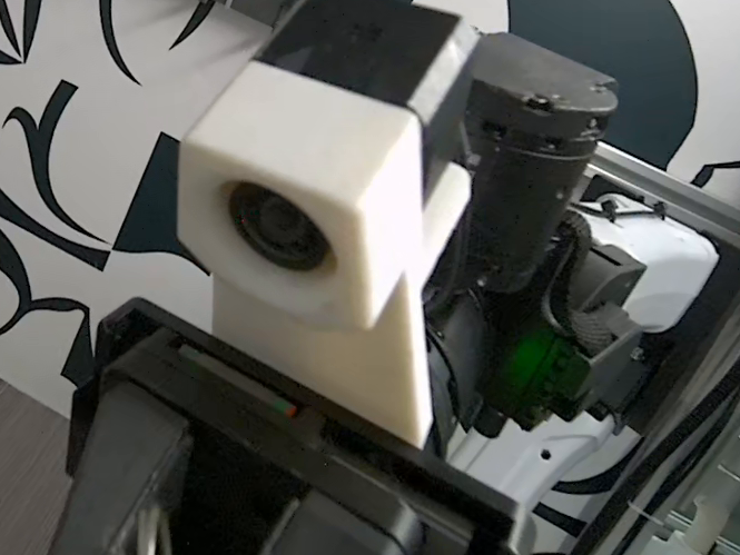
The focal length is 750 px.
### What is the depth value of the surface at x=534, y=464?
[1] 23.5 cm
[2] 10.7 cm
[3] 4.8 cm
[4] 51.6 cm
4

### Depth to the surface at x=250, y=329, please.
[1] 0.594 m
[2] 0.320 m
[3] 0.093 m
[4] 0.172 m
4

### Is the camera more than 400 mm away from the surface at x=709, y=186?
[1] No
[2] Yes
2

